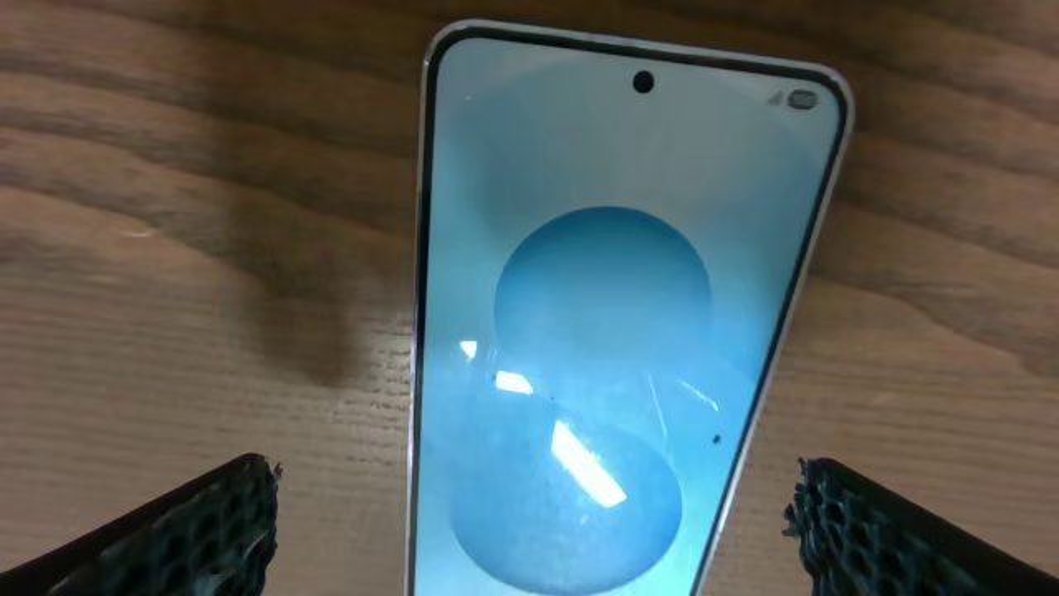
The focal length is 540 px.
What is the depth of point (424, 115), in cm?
9.4
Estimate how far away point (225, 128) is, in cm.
9.5
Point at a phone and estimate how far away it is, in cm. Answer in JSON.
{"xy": [631, 158], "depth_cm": 9.0}
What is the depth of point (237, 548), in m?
0.086
